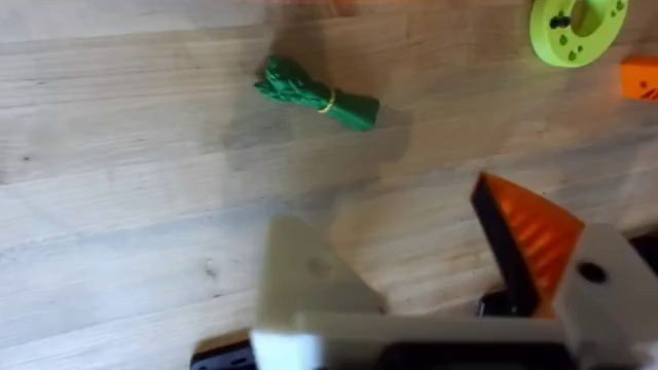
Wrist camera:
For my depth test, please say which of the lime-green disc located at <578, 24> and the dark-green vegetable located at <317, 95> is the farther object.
That would be the lime-green disc.
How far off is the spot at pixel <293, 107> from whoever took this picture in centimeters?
Depth: 30.7 cm.
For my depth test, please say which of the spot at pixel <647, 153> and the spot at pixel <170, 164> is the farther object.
The spot at pixel <647, 153>.
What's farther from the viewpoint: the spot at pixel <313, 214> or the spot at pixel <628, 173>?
The spot at pixel <628, 173> is further away.
